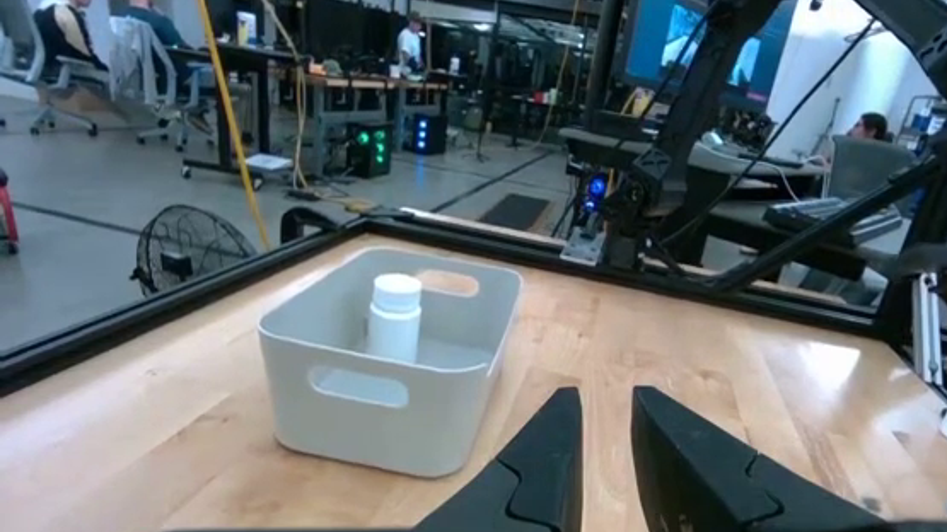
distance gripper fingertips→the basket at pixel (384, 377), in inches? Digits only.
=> 9.0
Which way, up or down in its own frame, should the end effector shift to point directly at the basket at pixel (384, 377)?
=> down
